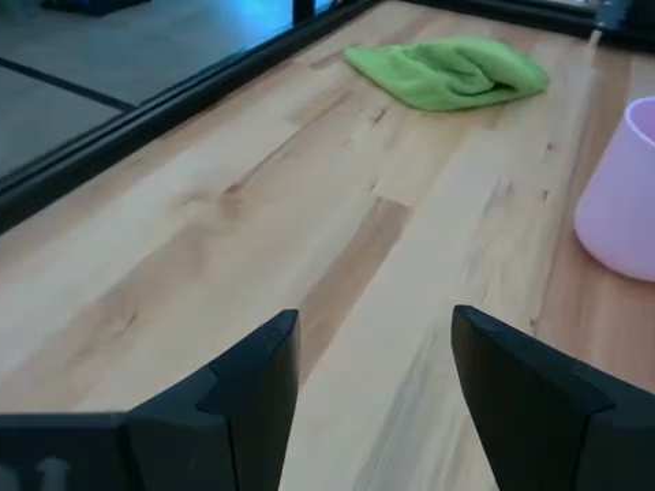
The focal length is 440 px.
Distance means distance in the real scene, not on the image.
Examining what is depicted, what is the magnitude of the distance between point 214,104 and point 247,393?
40.8 cm

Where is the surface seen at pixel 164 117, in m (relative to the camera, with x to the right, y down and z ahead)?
(-0.142, -0.111, 0.387)

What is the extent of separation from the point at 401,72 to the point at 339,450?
37.6 cm

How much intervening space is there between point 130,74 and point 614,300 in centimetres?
259.4

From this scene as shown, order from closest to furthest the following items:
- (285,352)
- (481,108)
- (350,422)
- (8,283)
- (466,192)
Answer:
1. (285,352)
2. (350,422)
3. (8,283)
4. (466,192)
5. (481,108)

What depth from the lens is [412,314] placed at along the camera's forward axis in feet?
0.845

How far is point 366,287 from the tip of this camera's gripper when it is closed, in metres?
0.162

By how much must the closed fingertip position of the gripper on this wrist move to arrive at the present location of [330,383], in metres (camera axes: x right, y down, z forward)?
(-0.010, 0.050, 0.115)

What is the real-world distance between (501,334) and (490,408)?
0.047 feet

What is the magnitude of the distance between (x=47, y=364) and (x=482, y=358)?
226 millimetres

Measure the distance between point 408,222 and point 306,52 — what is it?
0.311 m

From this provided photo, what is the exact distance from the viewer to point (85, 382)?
0.219 m

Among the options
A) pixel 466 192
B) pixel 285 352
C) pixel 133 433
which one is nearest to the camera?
pixel 133 433

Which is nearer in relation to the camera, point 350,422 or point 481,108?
point 350,422

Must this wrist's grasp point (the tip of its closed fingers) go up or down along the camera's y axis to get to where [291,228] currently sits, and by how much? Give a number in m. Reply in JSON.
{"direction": "up", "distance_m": 0.032}

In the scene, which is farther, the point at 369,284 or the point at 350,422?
the point at 369,284

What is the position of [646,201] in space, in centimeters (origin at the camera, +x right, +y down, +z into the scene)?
(17.8, -2.5, 24.3)

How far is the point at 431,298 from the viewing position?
10.50 inches

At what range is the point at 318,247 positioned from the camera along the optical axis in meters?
0.294

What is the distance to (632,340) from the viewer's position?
25.0 cm

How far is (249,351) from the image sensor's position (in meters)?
0.081

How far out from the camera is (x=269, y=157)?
367 mm

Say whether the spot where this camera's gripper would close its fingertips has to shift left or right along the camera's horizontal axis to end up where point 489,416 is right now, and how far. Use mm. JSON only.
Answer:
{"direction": "right", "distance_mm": 20}

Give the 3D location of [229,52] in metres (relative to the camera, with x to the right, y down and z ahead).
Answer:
(-0.574, -1.139, 2.616)

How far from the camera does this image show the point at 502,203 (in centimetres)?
33.5

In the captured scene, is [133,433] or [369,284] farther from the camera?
[369,284]

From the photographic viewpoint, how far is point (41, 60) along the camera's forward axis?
2424mm
